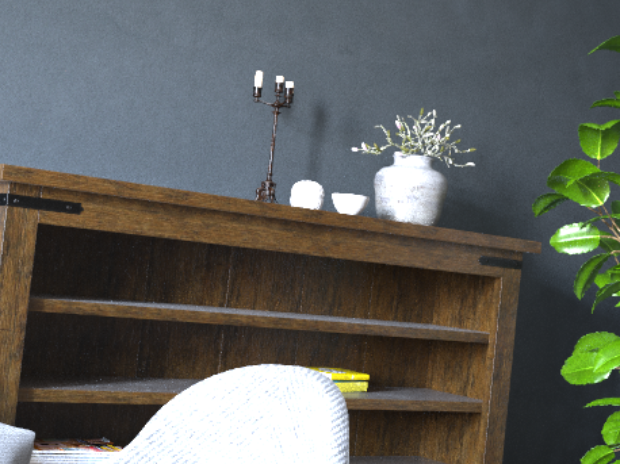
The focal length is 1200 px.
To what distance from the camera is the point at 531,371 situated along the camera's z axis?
4.73 meters

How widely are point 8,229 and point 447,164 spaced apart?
5.26ft

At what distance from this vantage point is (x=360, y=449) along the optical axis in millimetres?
4174

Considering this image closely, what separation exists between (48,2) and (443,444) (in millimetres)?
2027

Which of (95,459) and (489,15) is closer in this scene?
(95,459)

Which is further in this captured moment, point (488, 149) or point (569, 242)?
point (488, 149)

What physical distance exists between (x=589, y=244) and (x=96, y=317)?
69.5 inches

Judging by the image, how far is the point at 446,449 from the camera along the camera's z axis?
4229 millimetres

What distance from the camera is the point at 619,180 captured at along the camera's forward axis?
3.98m

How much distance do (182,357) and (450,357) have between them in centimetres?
104

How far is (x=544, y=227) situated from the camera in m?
4.75

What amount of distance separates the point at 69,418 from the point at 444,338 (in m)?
1.23

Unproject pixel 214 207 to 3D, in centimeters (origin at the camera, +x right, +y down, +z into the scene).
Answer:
(-26, -7, 329)

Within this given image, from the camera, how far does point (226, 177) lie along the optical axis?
386 centimetres

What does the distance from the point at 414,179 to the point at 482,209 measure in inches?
29.3

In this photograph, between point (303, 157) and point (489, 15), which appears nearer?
point (303, 157)

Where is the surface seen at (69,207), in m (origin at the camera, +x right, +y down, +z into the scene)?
(-0.62, -0.06, 3.08)

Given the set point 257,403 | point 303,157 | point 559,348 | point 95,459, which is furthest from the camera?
point 559,348

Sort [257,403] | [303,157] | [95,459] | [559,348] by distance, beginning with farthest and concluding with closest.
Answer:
[559,348], [303,157], [95,459], [257,403]

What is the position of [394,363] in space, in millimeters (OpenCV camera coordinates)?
(299, 464, 4253)

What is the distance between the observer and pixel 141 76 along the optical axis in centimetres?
367

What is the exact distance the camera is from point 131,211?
3188 mm

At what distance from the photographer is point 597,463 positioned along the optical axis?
13.2 feet
